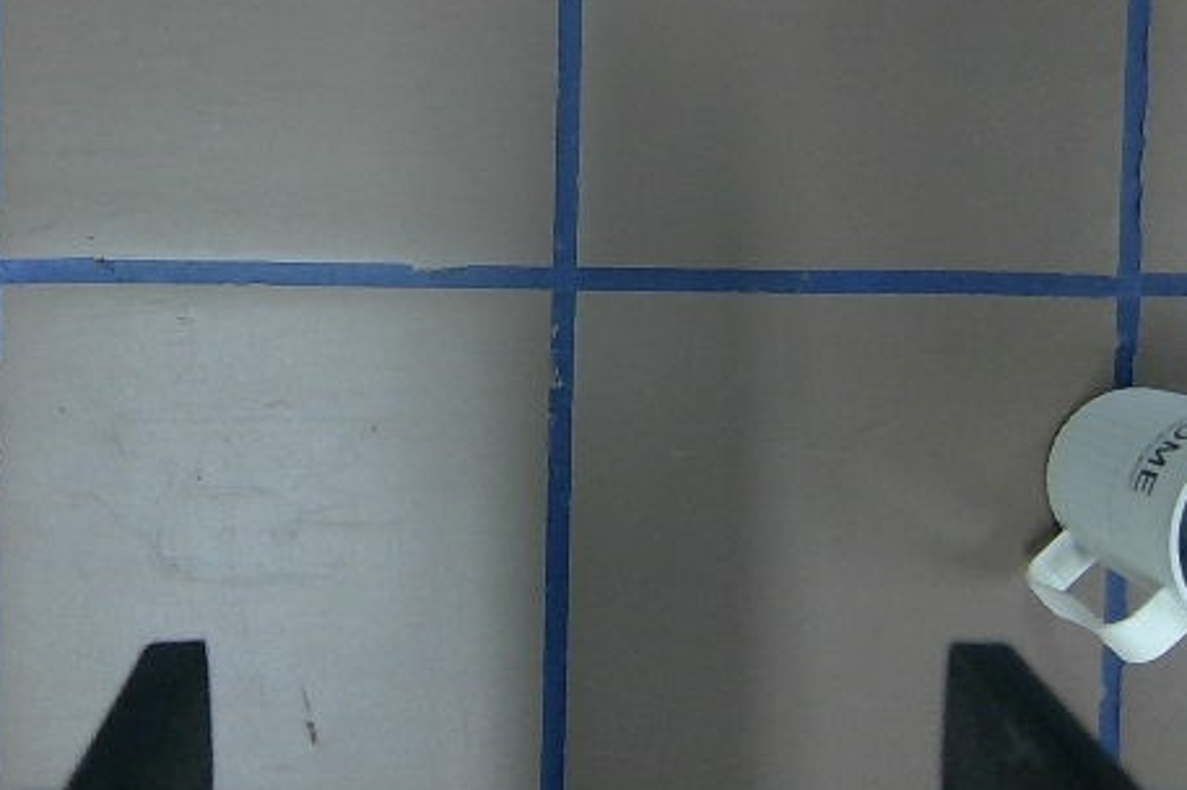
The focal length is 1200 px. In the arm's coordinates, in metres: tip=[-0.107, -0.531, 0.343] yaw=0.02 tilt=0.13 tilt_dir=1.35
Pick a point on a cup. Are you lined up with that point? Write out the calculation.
Cup: pixel (1175, 487)
Where the gripper would land: (486, 388)
Gap right in the image: about 0.238 m
Gap up in the image: about -0.030 m
Image right, in the arm's axes = (cos(yaw), sin(yaw)) = (cos(0.02), sin(0.02)) = (1.000, 0.020)
Image up, in the arm's axes = (-sin(yaw), cos(yaw)) = (-0.020, 1.000)
Move = gap right * image right + gap up * image up = 0.238 * (1.000, 0.020) + (-0.030) * (-0.020, 1.000) = (0.239, -0.025) m
New position = tip + move = (-0.107, -0.531) + (0.239, -0.025) = (0.132, -0.556) m
Length of the move = sqrt(0.239^2 + (-0.025)^2) = 0.240 m
Lined up (within 0.02 m)? 0.240 >= 0.02, so no
